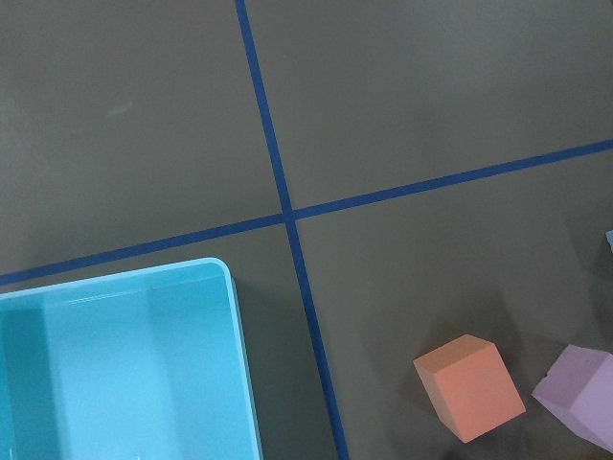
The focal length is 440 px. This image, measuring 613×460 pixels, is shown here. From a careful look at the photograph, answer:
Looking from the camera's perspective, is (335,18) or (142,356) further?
(335,18)

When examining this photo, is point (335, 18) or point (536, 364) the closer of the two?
point (536, 364)

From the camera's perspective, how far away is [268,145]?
0.450 meters

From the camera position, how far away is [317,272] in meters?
0.439

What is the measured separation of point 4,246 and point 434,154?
0.435 m

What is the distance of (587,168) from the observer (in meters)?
0.463

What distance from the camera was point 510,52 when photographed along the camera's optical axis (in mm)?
472

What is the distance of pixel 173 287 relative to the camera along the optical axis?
42.8cm

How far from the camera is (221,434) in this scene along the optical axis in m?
0.413

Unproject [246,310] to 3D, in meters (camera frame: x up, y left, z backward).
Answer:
(-0.077, 0.058, -0.432)

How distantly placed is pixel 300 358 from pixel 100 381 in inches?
7.41

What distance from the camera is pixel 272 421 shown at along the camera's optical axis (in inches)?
16.60

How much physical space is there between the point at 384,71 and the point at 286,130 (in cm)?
12.1

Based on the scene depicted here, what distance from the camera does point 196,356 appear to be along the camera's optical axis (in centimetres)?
42.1

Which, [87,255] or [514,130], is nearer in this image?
[87,255]

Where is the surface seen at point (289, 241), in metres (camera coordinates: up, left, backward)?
(-0.010, 0.017, -0.441)

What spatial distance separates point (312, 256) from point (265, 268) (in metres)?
0.048

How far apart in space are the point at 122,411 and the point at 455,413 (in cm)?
29.9

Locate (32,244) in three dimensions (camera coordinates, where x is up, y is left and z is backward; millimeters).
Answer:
(-13, 266, -430)

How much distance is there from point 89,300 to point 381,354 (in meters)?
0.285

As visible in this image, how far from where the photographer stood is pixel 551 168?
1.512 feet
